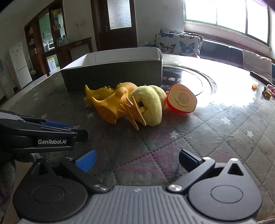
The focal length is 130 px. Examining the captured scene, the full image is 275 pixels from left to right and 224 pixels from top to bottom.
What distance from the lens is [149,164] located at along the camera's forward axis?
0.523 ft

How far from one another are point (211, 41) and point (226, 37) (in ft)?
2.556

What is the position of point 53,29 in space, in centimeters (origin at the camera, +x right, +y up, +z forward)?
(-211.6, 225.9, 207.5)

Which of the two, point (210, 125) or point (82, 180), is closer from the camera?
point (82, 180)

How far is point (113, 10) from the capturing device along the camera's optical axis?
1849 mm

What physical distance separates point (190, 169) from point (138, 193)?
0.065 metres

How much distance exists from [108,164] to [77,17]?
9.633 feet

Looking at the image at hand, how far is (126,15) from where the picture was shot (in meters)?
1.879

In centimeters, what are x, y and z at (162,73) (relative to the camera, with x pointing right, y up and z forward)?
(8.4, 15.3, 40.1)

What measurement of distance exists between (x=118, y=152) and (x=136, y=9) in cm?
226.7

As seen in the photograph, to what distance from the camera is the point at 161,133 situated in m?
0.198

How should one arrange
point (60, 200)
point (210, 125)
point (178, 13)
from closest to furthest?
point (60, 200)
point (210, 125)
point (178, 13)

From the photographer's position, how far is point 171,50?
1.471 metres

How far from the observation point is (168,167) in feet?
0.500

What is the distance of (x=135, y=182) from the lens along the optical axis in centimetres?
14.0

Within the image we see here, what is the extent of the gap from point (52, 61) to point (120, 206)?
14.628 ft

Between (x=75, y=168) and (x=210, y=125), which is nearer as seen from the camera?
(x=75, y=168)

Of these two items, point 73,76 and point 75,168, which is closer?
point 75,168

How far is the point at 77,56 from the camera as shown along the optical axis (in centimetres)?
237.6

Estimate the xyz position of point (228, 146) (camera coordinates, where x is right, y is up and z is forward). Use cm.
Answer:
(14.4, -4.4, 16.4)

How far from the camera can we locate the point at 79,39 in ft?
6.378

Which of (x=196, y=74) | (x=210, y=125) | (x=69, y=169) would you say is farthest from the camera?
(x=196, y=74)

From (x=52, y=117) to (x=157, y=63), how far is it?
0.282 metres
